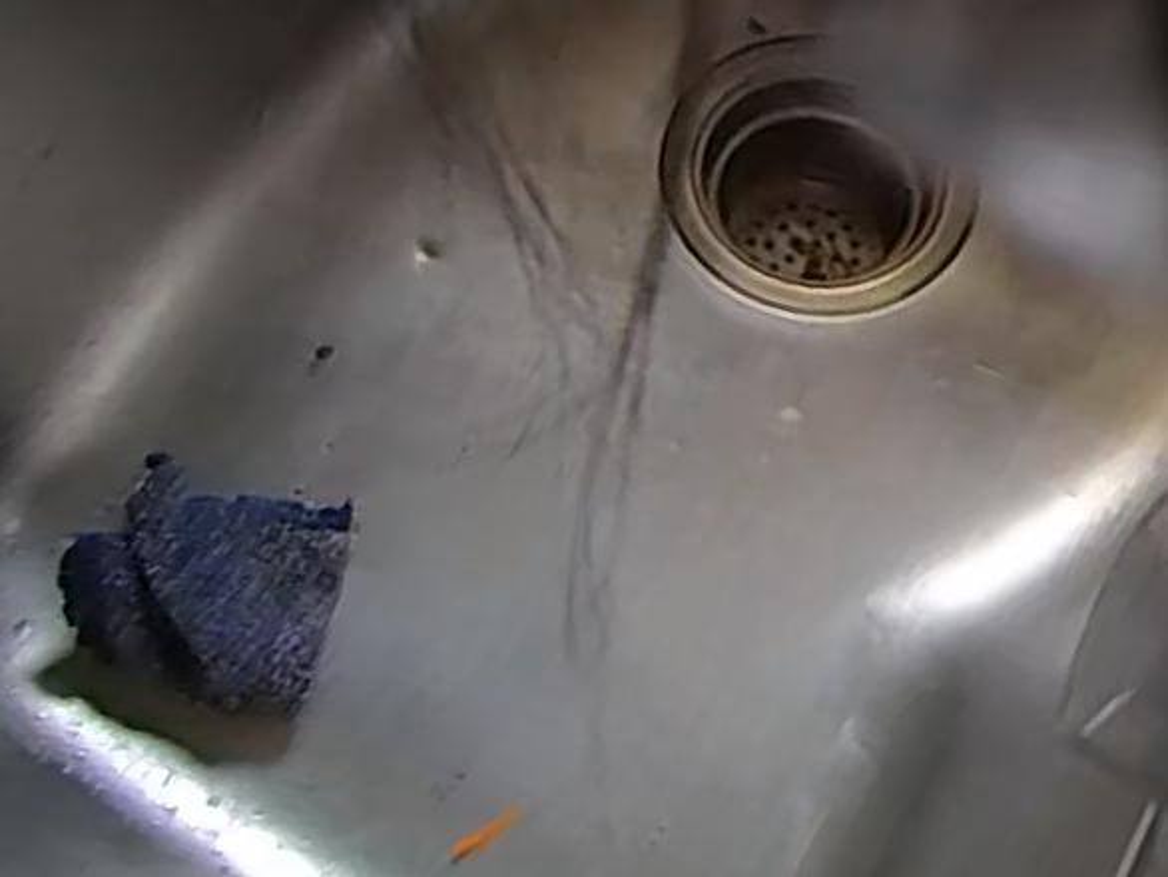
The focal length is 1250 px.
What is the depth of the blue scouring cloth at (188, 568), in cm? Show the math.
Edges: (66, 549), (332, 618)
Actual size ≈ 8.1 cm
Apparent size = √((332 - 66)² + (618 - 549)²) = 275 px
Depth = focal length · actual size / apparent size = 1250 · 8.1 / 275 = 36.8 cm
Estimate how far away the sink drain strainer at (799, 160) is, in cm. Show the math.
Edges: (694, 85), (917, 294)
Actual size ≈ 11.4 cm
Apparent size = √((917 - 694)² + (294 - 85)²) = 306 px
Depth = focal length · actual size / apparent size = 1250 · 11.4 / 306 = 46.6 cm
